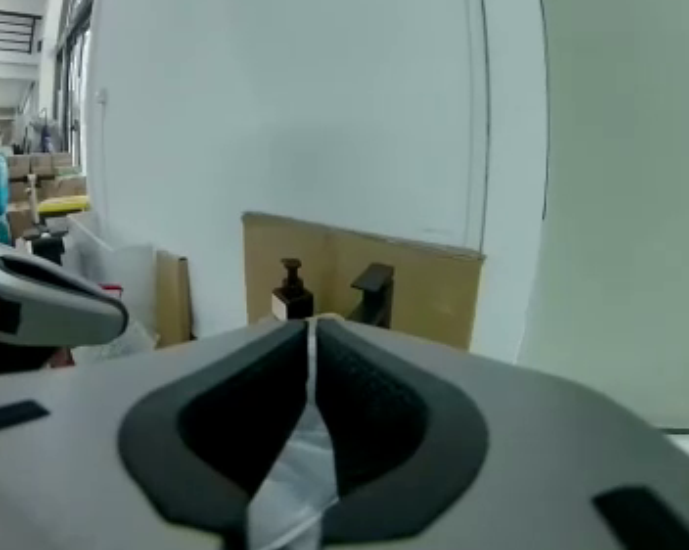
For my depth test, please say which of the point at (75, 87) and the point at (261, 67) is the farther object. The point at (75, 87)
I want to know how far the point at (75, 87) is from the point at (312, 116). 4.057 meters
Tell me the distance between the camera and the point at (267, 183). 0.716 meters
